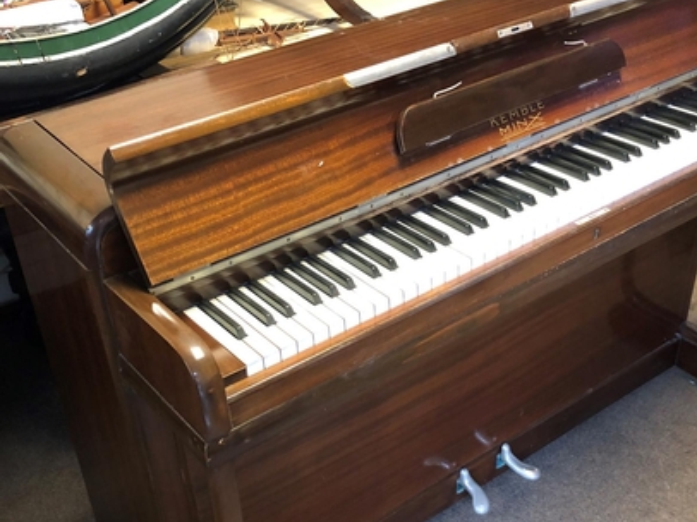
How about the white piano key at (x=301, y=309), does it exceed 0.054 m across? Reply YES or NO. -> NO
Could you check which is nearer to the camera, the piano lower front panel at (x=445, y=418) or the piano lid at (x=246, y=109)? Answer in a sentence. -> The piano lid is closest.
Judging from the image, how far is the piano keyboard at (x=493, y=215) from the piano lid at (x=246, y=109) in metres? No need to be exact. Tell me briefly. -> Just about 0.4 m.
